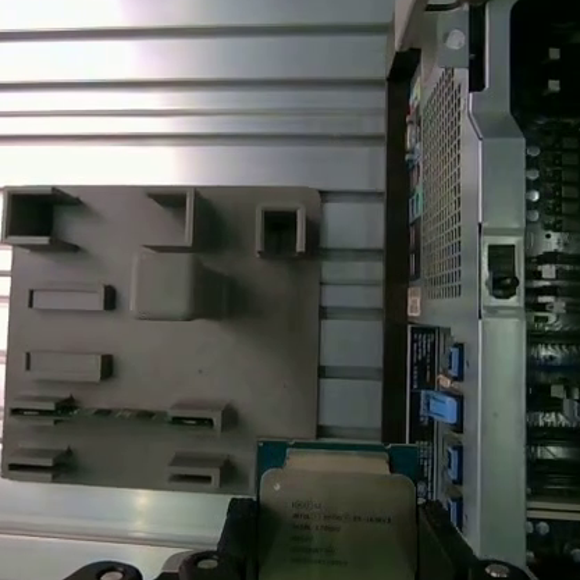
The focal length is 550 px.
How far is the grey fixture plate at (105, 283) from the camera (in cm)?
38.1
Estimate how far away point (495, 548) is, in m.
0.193
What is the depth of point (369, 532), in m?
0.135
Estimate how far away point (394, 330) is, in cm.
34.8
